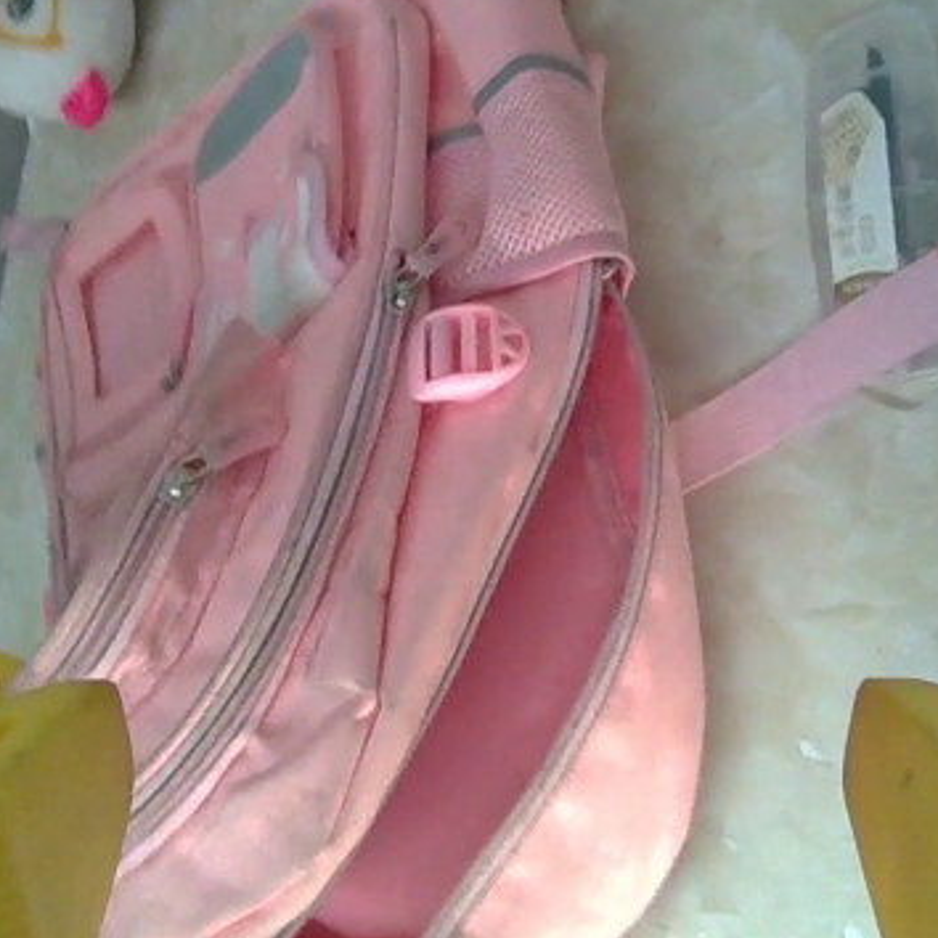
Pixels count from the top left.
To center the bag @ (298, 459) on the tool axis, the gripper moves 0.06m left and 0.10m down.
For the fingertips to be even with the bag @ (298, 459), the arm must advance 0.20m.
